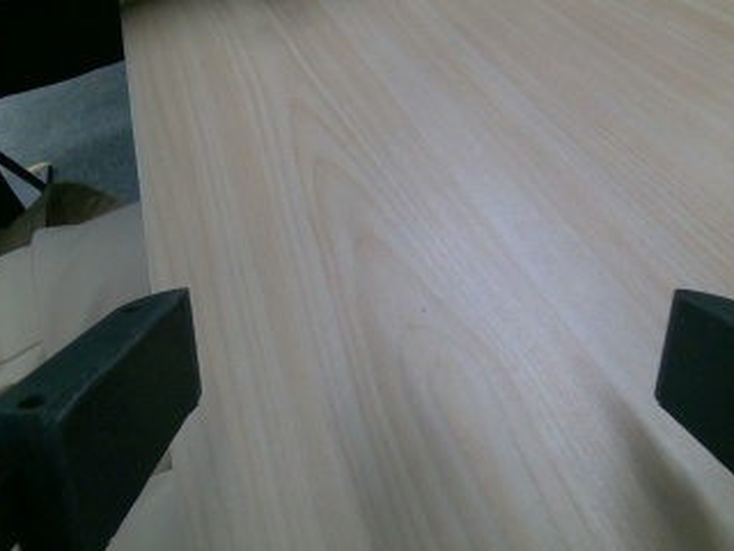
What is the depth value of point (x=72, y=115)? 1595 mm
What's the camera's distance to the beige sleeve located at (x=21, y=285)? 267 mm
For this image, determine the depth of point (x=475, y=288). 154 mm
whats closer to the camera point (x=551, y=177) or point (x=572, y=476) point (x=572, y=476)
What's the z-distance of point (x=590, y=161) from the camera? 176 mm
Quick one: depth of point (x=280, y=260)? 177 mm
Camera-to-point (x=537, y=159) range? 182 mm
